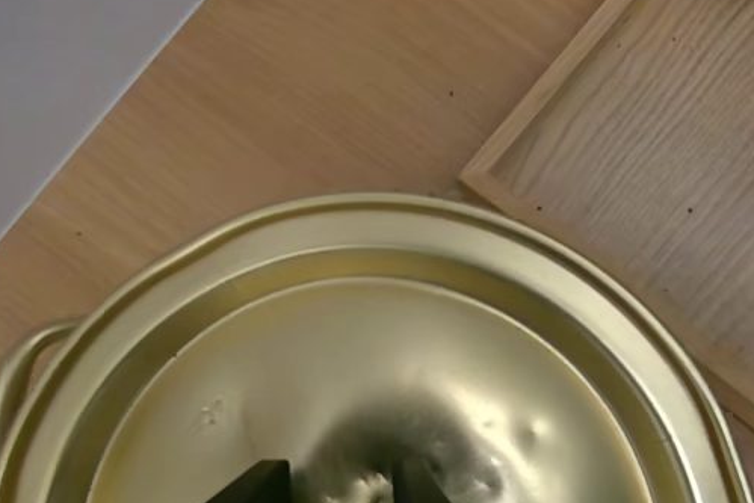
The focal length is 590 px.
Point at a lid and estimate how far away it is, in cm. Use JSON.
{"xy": [339, 336], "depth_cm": 14.2}
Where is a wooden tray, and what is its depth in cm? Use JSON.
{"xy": [694, 144], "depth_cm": 23.0}
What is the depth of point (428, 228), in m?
0.136
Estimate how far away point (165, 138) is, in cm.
25.6
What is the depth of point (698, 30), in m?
0.234
